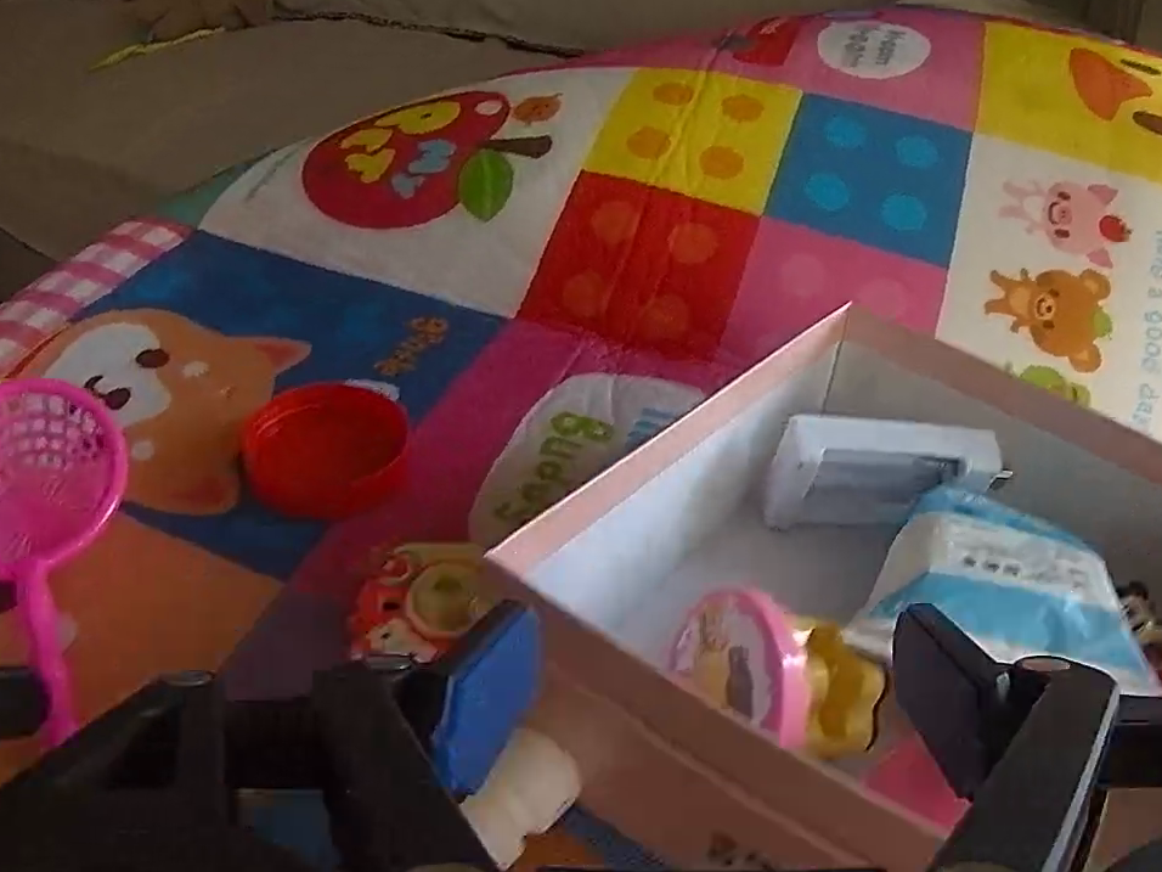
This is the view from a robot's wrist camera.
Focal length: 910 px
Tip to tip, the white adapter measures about 8 cm.
